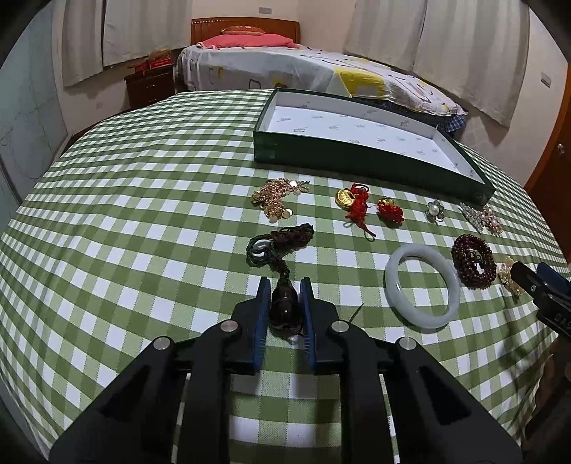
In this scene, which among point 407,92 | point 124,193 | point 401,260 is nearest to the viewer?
point 401,260

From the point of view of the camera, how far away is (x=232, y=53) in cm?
81.5

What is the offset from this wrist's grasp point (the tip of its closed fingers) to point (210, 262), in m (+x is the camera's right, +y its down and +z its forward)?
(-0.049, -0.013, 0.007)

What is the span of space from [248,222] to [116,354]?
0.440ft

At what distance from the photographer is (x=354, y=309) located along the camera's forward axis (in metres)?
0.125

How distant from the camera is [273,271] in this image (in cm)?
13.9

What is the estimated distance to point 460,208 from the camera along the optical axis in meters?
0.211

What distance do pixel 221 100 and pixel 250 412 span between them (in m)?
0.453

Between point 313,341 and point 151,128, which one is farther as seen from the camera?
point 151,128

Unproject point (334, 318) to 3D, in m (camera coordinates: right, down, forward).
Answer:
(0.020, 0.035, 0.082)

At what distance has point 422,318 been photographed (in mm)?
113

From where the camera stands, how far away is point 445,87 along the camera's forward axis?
1050 millimetres

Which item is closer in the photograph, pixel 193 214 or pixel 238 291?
pixel 238 291

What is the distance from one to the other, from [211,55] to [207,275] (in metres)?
1.485

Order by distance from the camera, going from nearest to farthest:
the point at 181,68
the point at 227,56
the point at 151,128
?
the point at 151,128
the point at 227,56
the point at 181,68

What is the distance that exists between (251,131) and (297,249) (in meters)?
0.194

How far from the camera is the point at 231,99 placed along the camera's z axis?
36.4cm

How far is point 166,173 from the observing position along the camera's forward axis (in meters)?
0.198

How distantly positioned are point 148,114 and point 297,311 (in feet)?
1.469

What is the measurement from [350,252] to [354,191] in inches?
2.55

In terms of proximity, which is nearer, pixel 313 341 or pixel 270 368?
pixel 313 341

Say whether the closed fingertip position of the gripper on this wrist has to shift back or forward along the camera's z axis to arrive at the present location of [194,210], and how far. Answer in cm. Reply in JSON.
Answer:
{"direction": "forward", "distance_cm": 3.7}

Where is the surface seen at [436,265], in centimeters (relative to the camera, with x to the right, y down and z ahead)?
(12.3, 2.9, 14.7)

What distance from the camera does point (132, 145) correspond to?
24.0cm

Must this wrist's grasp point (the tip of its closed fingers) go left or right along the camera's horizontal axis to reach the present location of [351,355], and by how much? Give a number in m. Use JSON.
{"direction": "right", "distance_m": 0.021}

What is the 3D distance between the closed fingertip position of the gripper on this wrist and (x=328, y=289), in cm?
2.7

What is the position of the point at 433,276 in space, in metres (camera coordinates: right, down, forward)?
(0.117, 0.037, 0.144)
